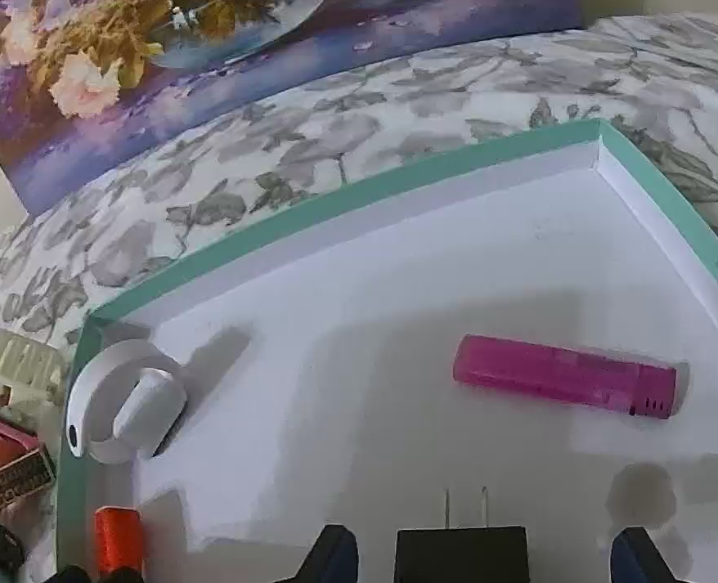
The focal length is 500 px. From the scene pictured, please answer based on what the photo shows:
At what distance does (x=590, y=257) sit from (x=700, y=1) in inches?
17.31

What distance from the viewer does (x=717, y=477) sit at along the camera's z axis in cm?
12.7

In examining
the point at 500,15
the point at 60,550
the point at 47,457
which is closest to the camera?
the point at 60,550

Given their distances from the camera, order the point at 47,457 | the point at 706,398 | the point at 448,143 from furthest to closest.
1. the point at 448,143
2. the point at 47,457
3. the point at 706,398

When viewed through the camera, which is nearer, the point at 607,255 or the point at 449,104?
the point at 607,255

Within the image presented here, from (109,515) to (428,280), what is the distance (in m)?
0.169

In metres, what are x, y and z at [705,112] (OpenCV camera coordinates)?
(0.207, -0.129, 0.253)

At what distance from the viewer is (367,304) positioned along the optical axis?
221mm

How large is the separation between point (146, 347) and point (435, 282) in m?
0.131

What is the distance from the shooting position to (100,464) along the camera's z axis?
0.700 feet

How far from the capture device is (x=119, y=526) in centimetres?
17.2

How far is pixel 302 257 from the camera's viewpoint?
25.4 cm

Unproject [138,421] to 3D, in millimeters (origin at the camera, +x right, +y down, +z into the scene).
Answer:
(-99, 51, 202)

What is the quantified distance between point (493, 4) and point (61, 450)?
1.379 feet

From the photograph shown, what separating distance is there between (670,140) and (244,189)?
0.262 meters

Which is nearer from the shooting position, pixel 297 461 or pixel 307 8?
pixel 297 461

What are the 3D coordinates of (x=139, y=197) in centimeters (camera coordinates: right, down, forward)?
(-18.3, -8.4, 38.4)

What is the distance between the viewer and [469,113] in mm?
304

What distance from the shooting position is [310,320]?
226 millimetres

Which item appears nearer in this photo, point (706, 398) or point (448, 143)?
point (706, 398)

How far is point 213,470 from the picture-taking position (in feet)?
0.641

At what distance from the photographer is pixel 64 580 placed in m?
0.151

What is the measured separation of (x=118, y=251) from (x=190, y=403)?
6.78 inches
